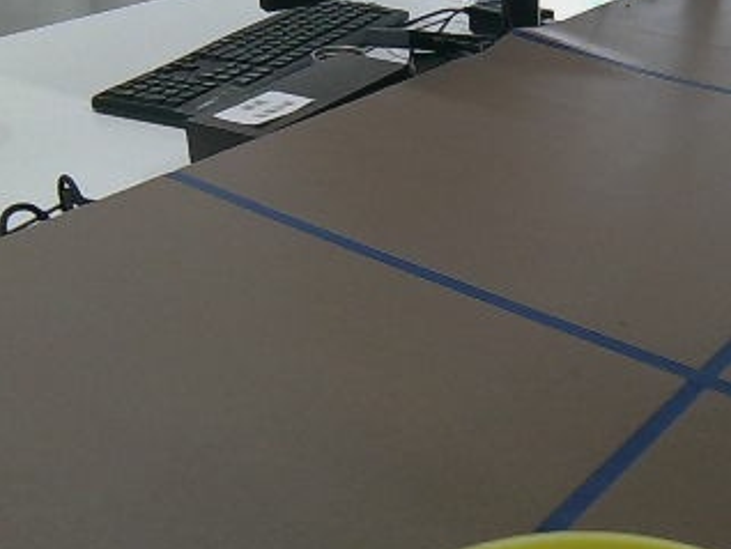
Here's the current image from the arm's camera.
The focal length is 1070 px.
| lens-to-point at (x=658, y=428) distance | 0.473 meters. |
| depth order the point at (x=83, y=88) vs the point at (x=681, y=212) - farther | The point at (x=83, y=88). |
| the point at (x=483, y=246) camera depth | 0.637 meters. |
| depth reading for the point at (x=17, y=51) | 1.316 meters. |
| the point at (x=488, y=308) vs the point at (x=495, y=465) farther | The point at (x=488, y=308). |
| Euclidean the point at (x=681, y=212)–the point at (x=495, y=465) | 0.284 meters. |
